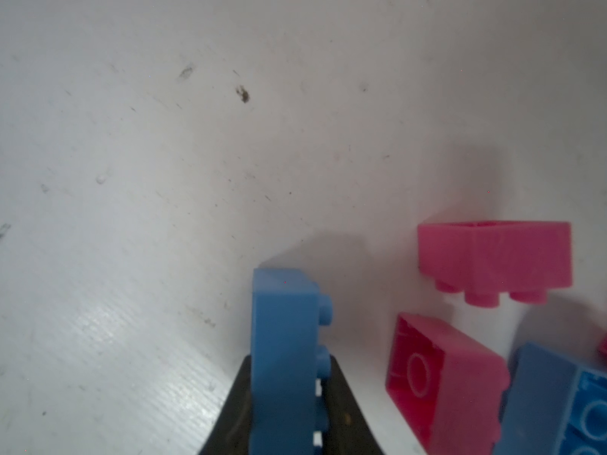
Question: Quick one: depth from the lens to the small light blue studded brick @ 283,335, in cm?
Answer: It's 7.5 centimeters away.

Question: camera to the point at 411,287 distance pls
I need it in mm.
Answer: About 111 millimeters.

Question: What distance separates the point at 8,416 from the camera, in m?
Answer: Close to 0.095 meters.

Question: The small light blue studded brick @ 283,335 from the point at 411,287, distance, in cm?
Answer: The distance is about 6.3 centimeters.

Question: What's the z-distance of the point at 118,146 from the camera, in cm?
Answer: Maybe 9.6 centimeters.

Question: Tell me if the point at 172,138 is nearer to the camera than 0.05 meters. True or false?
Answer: false

